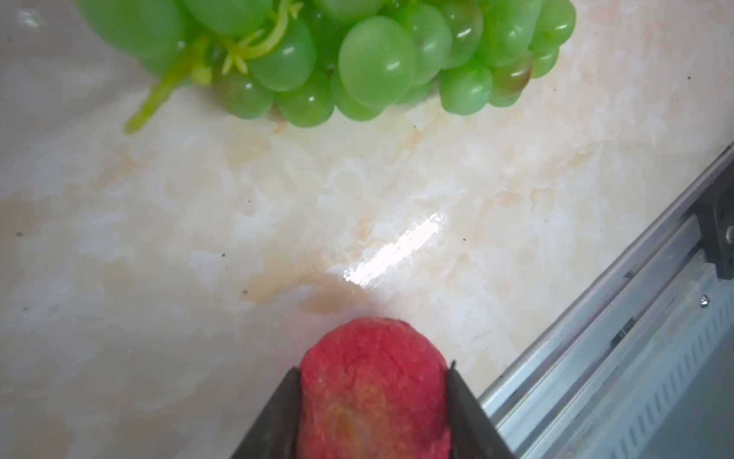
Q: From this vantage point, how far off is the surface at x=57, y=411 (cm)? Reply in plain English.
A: From where the picture was taken, the surface at x=57, y=411 is about 9.3 cm away.
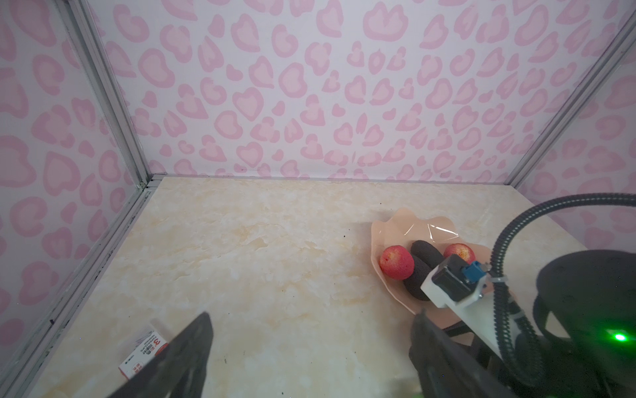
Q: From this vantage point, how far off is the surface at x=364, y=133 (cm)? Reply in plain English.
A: From where the picture was taken, the surface at x=364, y=133 is about 63.5 cm away.
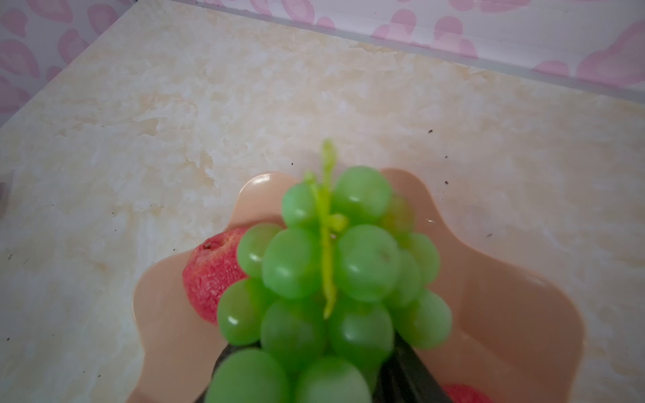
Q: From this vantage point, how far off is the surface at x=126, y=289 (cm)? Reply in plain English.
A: From where the picture was taken, the surface at x=126, y=289 is about 21.8 cm away.
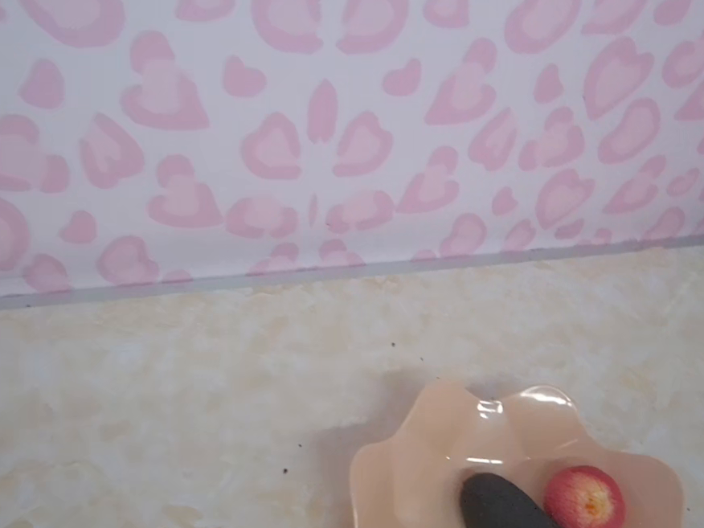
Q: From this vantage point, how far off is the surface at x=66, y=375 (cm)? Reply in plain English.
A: From where the picture was taken, the surface at x=66, y=375 is about 44.7 cm away.
